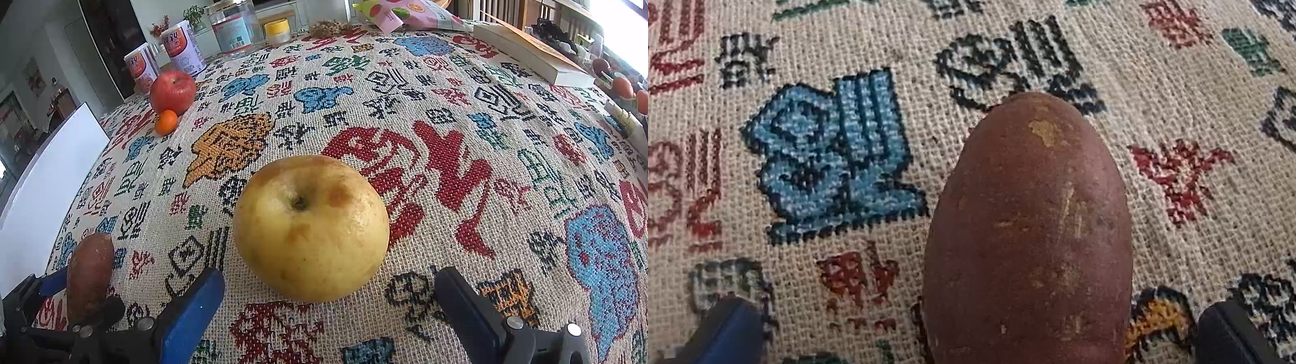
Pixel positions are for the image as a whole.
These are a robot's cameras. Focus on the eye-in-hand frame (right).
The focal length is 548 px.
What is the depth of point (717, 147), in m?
0.141
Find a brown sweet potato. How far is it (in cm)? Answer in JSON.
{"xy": [1028, 327], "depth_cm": 8.2}
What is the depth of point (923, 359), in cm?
11.1
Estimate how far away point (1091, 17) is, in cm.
17.2
